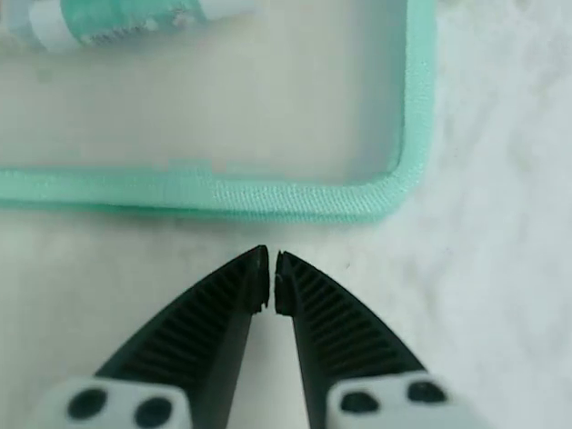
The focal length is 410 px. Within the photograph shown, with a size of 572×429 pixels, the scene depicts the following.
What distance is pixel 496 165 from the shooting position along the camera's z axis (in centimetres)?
15.5

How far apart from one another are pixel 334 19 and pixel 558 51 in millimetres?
91

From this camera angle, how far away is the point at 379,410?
73 millimetres

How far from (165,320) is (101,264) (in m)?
0.07

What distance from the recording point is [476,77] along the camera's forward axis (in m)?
0.16

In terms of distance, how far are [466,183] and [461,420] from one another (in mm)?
104

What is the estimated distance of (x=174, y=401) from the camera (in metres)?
0.07

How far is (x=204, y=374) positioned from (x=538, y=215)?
13.6cm

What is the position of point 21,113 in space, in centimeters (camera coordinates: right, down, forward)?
(-11.0, -4.2, 17.3)

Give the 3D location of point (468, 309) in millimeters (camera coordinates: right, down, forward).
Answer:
(67, 35, 150)

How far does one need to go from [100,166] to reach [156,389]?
11.6 cm

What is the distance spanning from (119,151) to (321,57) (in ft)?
0.29

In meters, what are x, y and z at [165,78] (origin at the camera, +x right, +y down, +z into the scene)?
(-0.049, -0.056, 0.170)

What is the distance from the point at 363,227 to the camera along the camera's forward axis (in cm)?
15.7

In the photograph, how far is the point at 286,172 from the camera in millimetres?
157

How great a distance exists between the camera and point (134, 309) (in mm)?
155

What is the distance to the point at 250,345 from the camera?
0.15m

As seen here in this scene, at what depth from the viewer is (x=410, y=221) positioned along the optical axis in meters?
0.16
